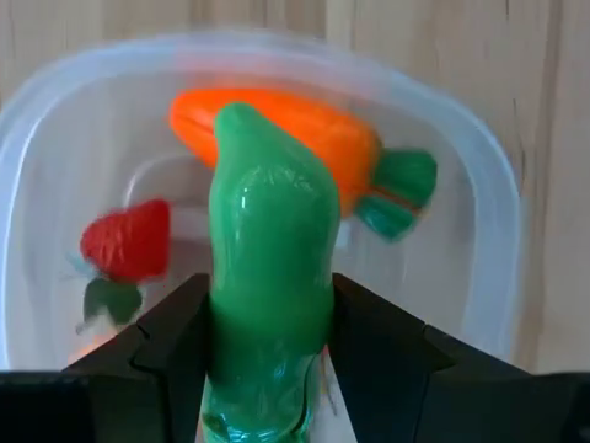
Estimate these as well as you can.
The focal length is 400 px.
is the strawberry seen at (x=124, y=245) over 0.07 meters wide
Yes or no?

no

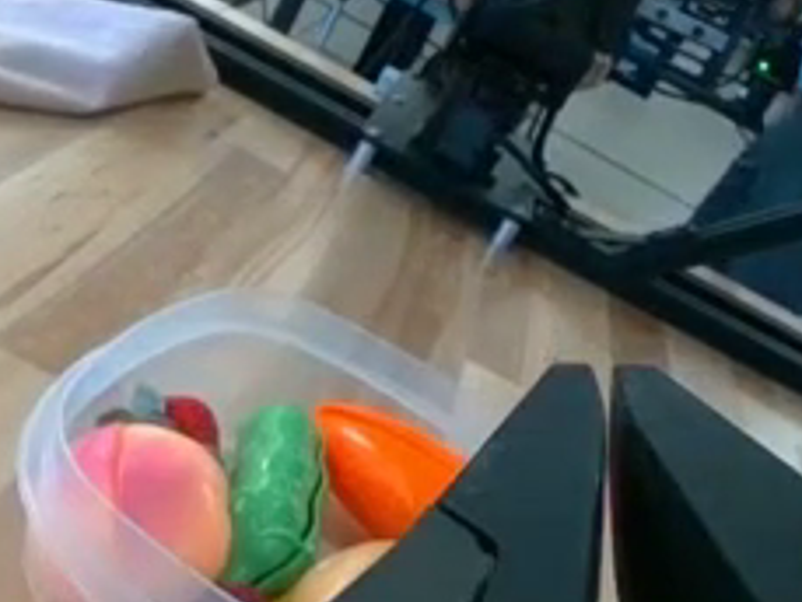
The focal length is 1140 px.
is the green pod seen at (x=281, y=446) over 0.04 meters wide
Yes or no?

no

